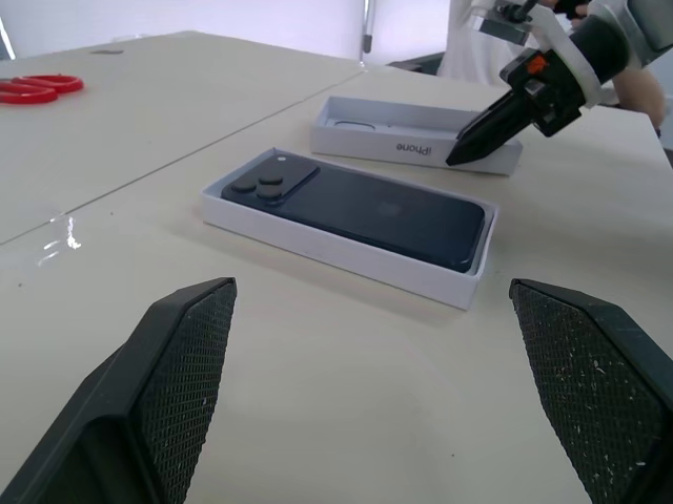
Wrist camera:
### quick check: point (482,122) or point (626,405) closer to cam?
point (626,405)

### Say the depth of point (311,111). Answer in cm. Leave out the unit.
45.8

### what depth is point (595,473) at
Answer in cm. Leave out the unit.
6.9

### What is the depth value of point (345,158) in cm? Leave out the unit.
37.5

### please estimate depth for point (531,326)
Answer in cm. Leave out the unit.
9.4

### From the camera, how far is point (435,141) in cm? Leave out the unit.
35.5

